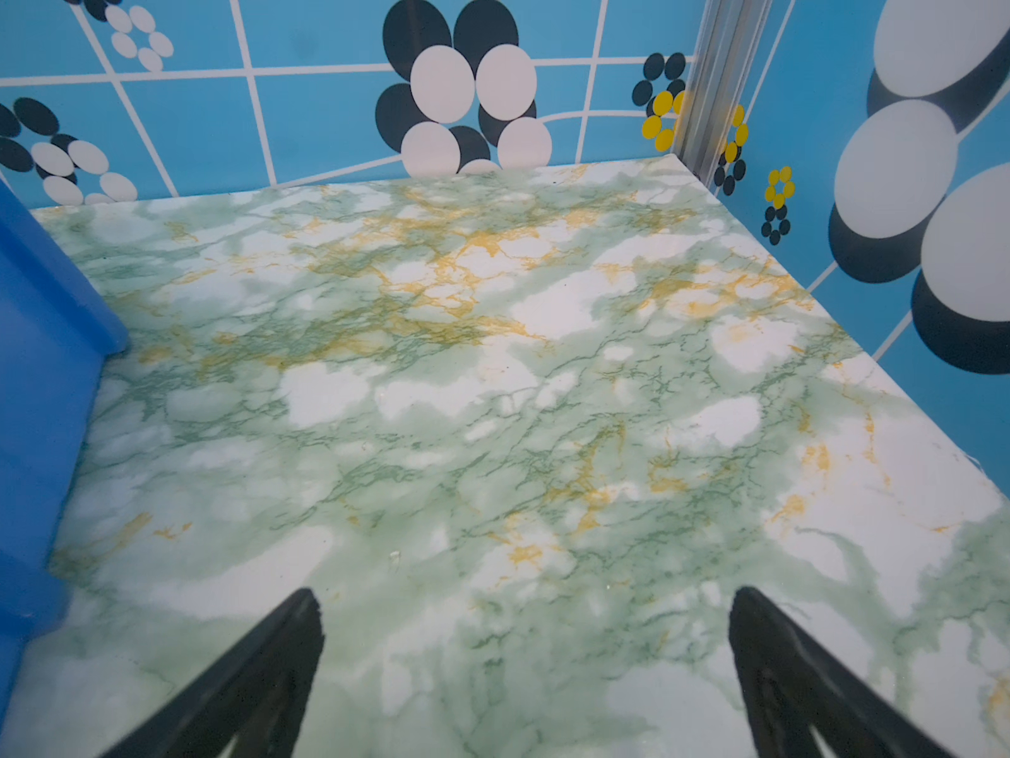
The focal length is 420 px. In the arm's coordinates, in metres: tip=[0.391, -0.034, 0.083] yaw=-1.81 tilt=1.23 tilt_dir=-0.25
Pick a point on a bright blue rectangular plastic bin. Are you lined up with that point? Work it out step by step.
Bright blue rectangular plastic bin: pixel (0, 324)
Where the gripper would land if it went straight down: (493, 691)
Offset right in the picture ~ -0.203 m
Offset up in the picture ~ 0.101 m
Picture right, in the arm's axes = (cos(yaw), sin(yaw)) = (cos(-1.81), sin(-1.81)) = (-0.237, -0.972)
Picture up, in the arm's axes = (-sin(yaw), cos(yaw)) = (0.972, -0.237)
Move = offset right * picture right + offset up * picture up = -0.203 * (-0.237, -0.972) + 0.101 * (0.972, -0.237) = (0.146, 0.173) m
New position = tip + move = (0.391, -0.034) + (0.146, 0.173) = (0.537, 0.139) m
Length of the move = sqrt(0.146**2 + 0.173**2) = 0.226 m
Lined up (within 0.02 m)? 0.226 >= 0.02, so no
